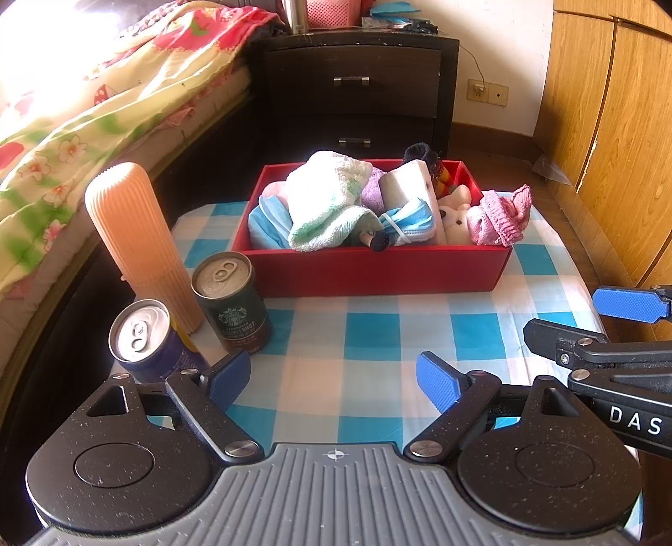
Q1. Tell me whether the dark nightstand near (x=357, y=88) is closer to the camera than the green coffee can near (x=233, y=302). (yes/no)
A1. No

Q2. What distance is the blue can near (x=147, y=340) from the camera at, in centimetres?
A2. 18.1 centimetres

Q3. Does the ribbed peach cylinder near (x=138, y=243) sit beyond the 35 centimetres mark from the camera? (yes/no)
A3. No

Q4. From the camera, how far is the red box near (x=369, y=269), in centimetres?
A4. 30.5 centimetres

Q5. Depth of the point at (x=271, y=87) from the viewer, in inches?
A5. 28.2 inches

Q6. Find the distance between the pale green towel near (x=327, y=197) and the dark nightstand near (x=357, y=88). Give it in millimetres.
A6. 592 millimetres

